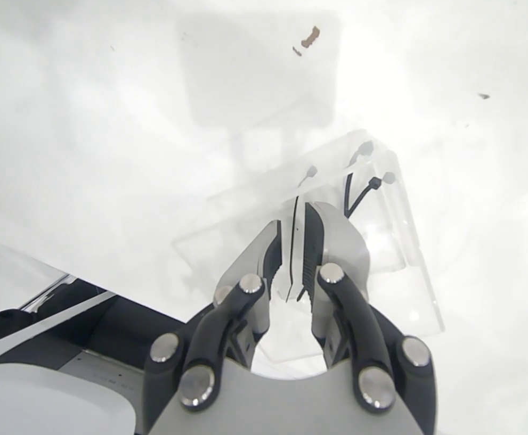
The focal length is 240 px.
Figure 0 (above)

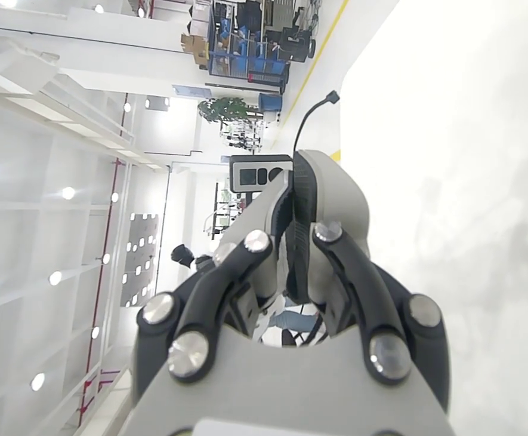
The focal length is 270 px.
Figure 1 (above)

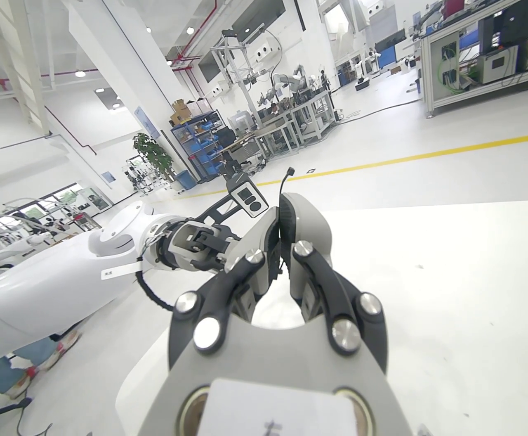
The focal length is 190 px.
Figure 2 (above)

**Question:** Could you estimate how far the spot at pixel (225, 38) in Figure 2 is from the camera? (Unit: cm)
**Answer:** Maybe 345.3 centimeters.

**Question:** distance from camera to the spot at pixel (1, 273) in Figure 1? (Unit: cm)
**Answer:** About 453.5 centimeters from the camera.

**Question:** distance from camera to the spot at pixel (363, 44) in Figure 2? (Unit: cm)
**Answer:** The spot at pixel (363, 44) in Figure 2 sits about 520.4 centimeters away.

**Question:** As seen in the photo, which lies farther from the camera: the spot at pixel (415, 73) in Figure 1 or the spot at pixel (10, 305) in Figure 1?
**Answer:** The spot at pixel (10, 305) in Figure 1 lies farther out.

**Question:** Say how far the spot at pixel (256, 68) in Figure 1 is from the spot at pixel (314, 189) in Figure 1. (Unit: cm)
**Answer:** Close to 463.6 centimeters.

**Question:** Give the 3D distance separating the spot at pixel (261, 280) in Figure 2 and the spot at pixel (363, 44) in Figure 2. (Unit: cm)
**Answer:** My estimate is 724.4 centimeters.

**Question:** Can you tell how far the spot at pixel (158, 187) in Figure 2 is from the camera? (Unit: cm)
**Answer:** About 547.7 centimeters.

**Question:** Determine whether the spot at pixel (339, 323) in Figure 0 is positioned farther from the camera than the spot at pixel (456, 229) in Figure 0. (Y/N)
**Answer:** N

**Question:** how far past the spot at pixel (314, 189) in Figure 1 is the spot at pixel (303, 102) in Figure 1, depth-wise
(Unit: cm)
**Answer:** The spot at pixel (303, 102) in Figure 1 is 334.9 centimeters farther back.

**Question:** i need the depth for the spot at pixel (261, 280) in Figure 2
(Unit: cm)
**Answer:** Estimated at 8.7 centimeters.

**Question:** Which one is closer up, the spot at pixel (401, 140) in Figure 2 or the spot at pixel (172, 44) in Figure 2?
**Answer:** The spot at pixel (401, 140) in Figure 2, I think.

